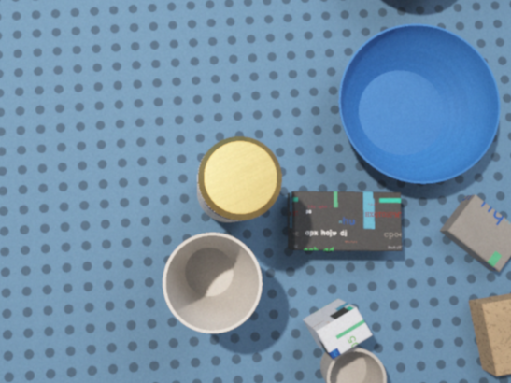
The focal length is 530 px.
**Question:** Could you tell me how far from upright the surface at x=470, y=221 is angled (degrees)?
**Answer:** Approx. 90°

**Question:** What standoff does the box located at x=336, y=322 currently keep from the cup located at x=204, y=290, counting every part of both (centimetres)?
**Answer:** Approx. 5.8 cm

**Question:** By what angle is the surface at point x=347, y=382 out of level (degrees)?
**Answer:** Approx. 0°

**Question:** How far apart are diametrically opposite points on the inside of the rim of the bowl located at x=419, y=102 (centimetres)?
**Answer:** Approx. 13.0 cm

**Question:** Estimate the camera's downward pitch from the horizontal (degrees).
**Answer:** Approx. 82°

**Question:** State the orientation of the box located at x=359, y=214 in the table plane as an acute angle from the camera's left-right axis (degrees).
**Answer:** Approx. 0°

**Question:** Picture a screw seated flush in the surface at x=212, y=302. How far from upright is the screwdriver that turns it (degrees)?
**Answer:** Approx. 79°

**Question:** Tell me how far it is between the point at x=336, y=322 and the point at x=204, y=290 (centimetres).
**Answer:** Approx. 11.2 cm

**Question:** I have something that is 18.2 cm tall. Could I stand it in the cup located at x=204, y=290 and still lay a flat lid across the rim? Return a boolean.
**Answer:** False

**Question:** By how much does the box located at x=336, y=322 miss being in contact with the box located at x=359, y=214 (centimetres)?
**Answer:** Approx. 4.2 cm

